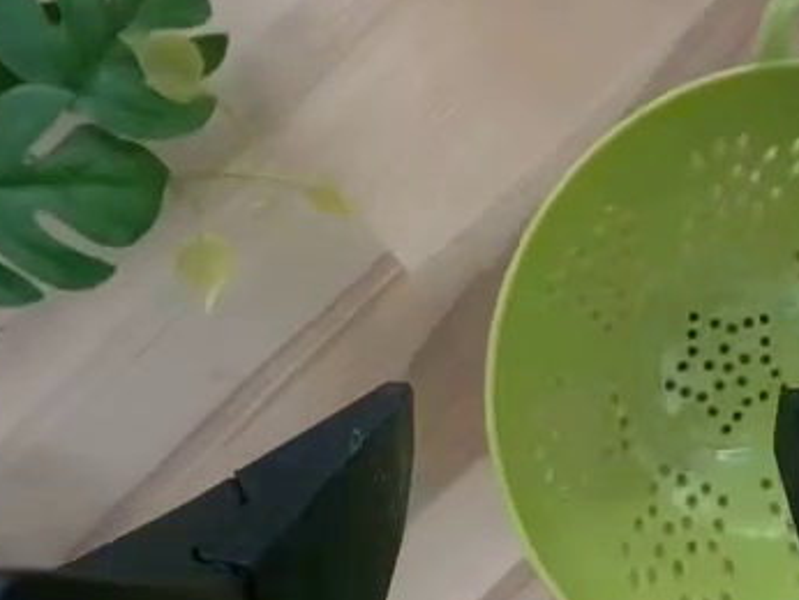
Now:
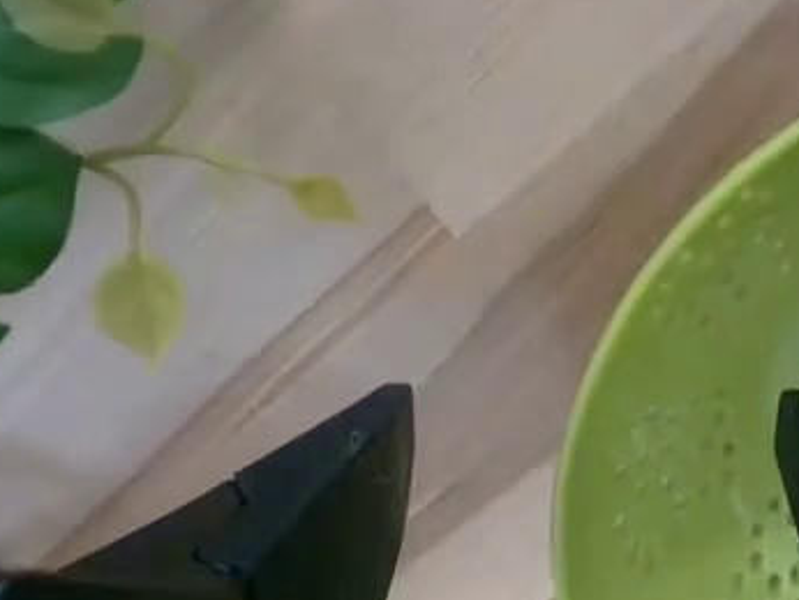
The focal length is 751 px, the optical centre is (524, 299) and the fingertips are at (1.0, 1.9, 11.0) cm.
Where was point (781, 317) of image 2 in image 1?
[652, 318]
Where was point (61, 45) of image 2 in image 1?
[169, 95]
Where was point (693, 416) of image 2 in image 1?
[595, 395]
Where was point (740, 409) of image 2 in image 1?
[629, 390]
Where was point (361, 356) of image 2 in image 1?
[337, 374]
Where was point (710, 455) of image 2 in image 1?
[610, 428]
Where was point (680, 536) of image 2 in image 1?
[592, 491]
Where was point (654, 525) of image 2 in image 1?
[573, 482]
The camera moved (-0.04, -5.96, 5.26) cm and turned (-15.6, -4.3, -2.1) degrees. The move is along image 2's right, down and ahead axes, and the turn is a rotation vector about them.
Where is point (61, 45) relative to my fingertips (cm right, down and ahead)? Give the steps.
Same point in image 1: (169, 95)
Lens distortion: small
Corrected for the turn = (169, 95) rotated by (15.6, 4.3, 2.1) degrees = (210, -151)
Shift in y = -151 - 45 = -196 px
Pixels from centre = -151 - 299 = -450 px
Depth = (focal length × move down - pixels from centre × move ahead) / shift = (751 × (-5.96) - (-450) × 5.26) / (-196) = (-4475.96 - (-2367)) / (-196) = -2108.96 / (-196) = 10.8 cm
Right of the camera = (x - centre x) × depth / focal length = (61 - 524) × 10.8 / 751 = -6.7 cm
Down from the camera = (y - centre y) × depth / focal length = (45 - 299) × 10.8 / 751 = -3.7 cm
From the fingertips = (right, down, depth) - fingertips = (-6.7, -3.7, 10.8) - (1.0, 1.9, 11.0) = (-7.7, -5.6, -0.2) cm
Between the fingers? no
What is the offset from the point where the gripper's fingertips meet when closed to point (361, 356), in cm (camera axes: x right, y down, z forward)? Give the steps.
Same point in image 1: (337, 374)
Lens distortion: small
Corrected for the turn = (337, 374) rotated by (15.6, 4.3, 2.1) degrees = (396, 162)
Shift in y = 162 - 356 = -194 px
Pixels from centre = 162 - 299 = -137 px
Depth = (focal length × move down - pixels from centre × move ahead) / shift = (751 × (-5.96) - (-137) × 5.26) / (-194) = (-4475.96 - (-720.62)) / (-194) = -3755.34 / (-194) = 19.4 cm
Right of the camera = (x - centre x) × depth / focal length = (361 - 524) × 19.4 / 751 = -4.2 cm
Down from the camera = (y - centre y) × depth / focal length = (356 - 299) × 19.4 / 751 = 1.5 cm
From the fingertips = (right, down, depth) - fingertips = (-4.2, 1.5, 19.4) - (1.0, 1.9, 11.0) = (-5.2, -0.4, 8.4) cm
Between the fingers? no
